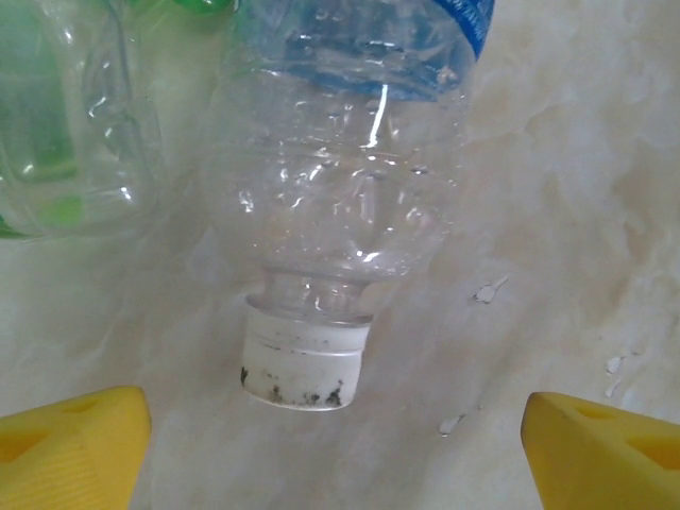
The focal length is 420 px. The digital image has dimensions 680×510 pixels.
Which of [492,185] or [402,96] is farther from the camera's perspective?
[492,185]

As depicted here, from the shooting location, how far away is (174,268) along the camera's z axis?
12.7 centimetres

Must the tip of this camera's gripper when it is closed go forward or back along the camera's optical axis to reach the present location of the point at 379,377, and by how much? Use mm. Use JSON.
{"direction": "forward", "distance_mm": 54}

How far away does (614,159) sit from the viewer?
17.5 cm

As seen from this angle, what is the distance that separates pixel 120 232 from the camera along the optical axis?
4.84 inches

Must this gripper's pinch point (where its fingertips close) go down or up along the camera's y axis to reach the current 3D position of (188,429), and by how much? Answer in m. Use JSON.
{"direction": "down", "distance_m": 0.019}

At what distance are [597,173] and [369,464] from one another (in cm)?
14.8

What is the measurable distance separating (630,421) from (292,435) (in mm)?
97

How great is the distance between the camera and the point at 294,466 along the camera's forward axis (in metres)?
0.140

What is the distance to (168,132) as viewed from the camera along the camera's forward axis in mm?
126

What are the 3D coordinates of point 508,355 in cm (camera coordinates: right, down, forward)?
(6.8, 3.8, 16.2)

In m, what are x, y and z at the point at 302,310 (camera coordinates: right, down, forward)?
(-0.007, 0.012, 0.094)

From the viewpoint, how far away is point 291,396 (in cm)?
9.4

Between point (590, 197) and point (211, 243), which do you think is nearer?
point (211, 243)

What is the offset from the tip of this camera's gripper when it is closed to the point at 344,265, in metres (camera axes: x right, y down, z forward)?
(0.002, -0.033, 0.004)

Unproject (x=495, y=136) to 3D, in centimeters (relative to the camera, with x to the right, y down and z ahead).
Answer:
(6.2, -4.6, 15.8)

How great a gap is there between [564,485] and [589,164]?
0.451 feet

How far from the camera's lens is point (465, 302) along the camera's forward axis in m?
0.156

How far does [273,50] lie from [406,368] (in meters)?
0.111

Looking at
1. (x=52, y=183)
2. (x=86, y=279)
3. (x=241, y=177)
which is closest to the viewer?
(x=52, y=183)

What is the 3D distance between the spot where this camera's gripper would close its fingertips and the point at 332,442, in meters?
0.057

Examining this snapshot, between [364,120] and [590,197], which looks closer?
[364,120]

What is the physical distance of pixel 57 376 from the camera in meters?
0.119

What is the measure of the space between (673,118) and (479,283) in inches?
4.79

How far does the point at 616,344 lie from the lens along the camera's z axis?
0.178 meters

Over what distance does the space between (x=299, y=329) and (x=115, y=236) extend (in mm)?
68

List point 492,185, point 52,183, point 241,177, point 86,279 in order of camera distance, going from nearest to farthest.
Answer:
point 52,183
point 241,177
point 86,279
point 492,185
